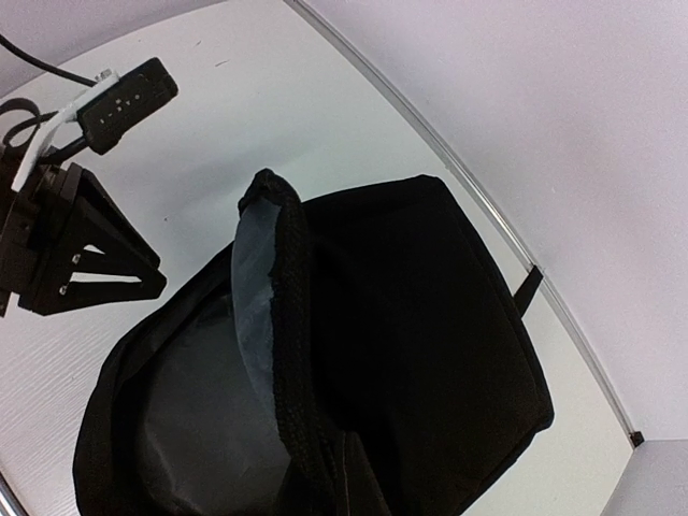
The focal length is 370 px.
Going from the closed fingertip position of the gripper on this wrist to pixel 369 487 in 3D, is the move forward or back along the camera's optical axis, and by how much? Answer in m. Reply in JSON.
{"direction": "back", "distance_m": 0.029}

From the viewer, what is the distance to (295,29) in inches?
21.67

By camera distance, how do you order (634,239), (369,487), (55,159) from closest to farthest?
(369,487)
(55,159)
(634,239)

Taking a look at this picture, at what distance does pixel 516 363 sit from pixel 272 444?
23.3 centimetres

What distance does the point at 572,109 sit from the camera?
14.64 inches

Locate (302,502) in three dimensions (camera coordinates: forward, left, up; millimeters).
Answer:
(69, 7, -54)

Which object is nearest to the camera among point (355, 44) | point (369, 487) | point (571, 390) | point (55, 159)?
point (369, 487)

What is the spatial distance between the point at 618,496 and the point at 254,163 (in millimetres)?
802

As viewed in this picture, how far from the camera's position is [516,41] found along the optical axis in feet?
1.240

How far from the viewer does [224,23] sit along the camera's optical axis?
513mm

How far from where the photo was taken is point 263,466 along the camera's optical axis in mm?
310

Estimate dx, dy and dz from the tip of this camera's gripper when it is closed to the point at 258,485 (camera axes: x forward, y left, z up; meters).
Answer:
(0.206, 0.075, -0.162)

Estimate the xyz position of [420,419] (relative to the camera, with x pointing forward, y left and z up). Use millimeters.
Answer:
(247, -61, -116)

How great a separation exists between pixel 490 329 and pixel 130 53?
1.946 feet

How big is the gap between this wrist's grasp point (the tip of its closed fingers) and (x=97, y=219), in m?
0.163

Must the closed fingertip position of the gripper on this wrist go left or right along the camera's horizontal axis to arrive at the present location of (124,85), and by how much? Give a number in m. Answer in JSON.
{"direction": "left", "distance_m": 0.106}

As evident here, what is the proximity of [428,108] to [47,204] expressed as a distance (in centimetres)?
54.8

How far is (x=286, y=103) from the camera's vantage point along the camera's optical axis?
0.484 m

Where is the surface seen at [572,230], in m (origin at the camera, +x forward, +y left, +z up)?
(0.463, -0.343, 0.041)

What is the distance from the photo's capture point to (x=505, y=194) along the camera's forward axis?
0.528 metres

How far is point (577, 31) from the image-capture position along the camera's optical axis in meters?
0.309

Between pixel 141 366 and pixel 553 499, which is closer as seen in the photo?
pixel 141 366

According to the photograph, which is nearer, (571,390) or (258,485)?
(258,485)

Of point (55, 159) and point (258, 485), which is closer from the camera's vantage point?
point (55, 159)

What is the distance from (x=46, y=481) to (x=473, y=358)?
433 millimetres

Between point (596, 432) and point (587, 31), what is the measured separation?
58.4cm

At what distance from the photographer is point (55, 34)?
38.4 cm
